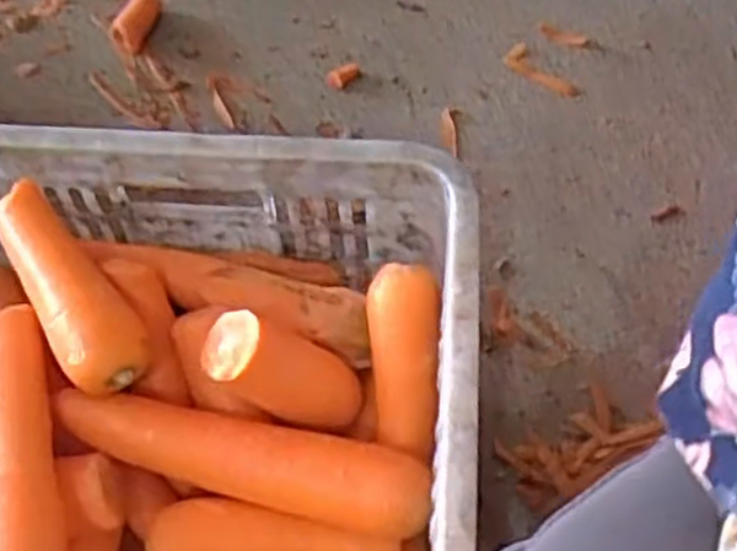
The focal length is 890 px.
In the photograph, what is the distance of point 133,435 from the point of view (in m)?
0.483

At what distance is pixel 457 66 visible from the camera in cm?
87.1

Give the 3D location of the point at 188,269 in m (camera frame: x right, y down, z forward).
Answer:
(-0.108, -0.004, 0.536)

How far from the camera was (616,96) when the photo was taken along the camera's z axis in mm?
861

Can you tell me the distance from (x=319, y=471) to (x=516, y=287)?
0.329 m

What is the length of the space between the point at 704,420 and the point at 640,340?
49.7 centimetres

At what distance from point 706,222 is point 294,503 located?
488 mm

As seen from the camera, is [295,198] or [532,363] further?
[532,363]

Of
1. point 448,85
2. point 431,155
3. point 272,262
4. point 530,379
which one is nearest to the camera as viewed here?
point 431,155

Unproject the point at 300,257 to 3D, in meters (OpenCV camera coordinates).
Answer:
(-0.045, -0.013, 0.591)

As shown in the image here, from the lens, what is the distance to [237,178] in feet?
1.709

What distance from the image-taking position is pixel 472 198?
486mm

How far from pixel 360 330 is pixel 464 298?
107mm

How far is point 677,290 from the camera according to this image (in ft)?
2.499

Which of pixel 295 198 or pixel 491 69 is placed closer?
pixel 295 198

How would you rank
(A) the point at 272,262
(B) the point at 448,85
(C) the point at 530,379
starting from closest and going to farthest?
1. (A) the point at 272,262
2. (C) the point at 530,379
3. (B) the point at 448,85

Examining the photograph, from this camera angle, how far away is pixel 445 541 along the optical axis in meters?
0.397

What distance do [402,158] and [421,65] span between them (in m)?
0.395

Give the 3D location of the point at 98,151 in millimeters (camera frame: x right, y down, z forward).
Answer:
(-156, -72, 508)

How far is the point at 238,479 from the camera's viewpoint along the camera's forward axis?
19.25 inches

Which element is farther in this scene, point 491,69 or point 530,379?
point 491,69

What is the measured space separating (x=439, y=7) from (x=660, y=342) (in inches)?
15.71

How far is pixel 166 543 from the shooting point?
490 mm
